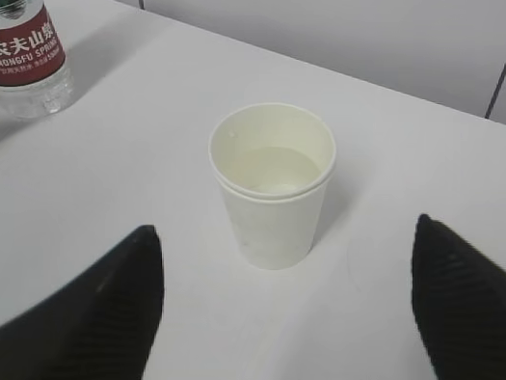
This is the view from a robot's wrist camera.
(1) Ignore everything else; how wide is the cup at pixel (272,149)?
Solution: 6.5 cm
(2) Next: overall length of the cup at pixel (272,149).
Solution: 10.2 cm
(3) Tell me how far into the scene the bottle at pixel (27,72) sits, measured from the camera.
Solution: 39.6 cm
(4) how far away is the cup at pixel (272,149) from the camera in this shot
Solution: 31.8 cm
